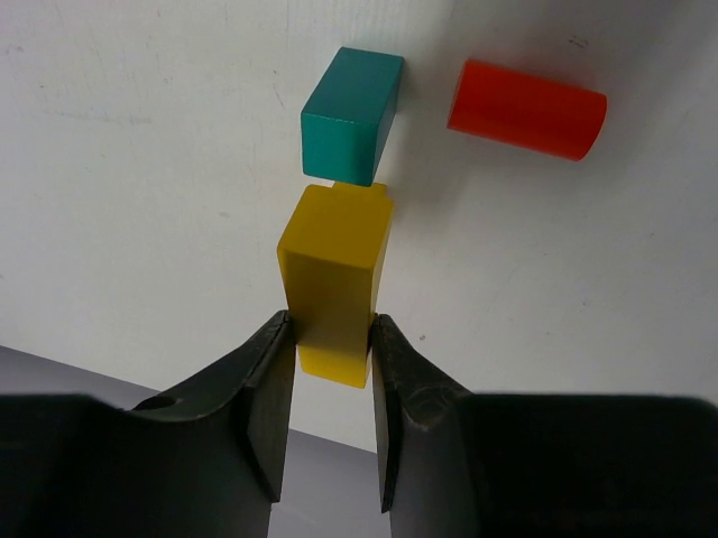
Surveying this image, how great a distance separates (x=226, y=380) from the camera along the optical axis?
8.7cm

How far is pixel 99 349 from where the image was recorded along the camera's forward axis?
1.500 ft

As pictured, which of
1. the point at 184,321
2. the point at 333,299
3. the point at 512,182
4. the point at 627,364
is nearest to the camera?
the point at 333,299

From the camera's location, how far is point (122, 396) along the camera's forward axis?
54.4cm

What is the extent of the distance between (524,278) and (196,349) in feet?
0.963

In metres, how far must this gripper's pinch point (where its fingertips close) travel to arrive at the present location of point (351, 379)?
0.026

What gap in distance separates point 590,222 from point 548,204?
0.022 m

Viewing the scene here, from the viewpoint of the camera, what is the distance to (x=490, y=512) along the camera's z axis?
0.095 feet

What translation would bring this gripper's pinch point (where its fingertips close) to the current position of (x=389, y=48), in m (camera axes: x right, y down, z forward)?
(0.020, -0.102, 0.016)

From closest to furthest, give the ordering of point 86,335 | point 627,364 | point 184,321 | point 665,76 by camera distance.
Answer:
point 665,76 → point 627,364 → point 184,321 → point 86,335

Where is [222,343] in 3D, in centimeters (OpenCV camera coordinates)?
(-11.1, 6.1, 38.2)

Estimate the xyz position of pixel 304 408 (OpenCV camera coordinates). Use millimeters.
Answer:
(-47, 138, 448)

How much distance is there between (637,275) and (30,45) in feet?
1.020

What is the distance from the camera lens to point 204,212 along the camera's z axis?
260 mm

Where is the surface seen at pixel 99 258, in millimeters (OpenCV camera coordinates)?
(-186, -11, 324)

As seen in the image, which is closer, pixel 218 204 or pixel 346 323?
pixel 346 323

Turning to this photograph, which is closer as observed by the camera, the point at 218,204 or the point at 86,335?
the point at 218,204

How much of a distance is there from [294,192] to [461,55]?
10.6cm

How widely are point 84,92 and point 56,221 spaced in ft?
0.412

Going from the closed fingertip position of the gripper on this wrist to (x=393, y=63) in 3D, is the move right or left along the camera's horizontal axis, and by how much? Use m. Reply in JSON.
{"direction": "right", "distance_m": 0.021}

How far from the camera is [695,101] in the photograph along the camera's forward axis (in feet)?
0.507

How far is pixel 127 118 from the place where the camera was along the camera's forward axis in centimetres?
21.9

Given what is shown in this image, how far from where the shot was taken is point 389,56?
166 millimetres

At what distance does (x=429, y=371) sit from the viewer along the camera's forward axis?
3.63 inches

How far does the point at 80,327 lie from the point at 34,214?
163 mm

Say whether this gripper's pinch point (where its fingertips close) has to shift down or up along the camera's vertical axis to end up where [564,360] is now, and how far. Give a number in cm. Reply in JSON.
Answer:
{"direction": "down", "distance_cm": 4.0}
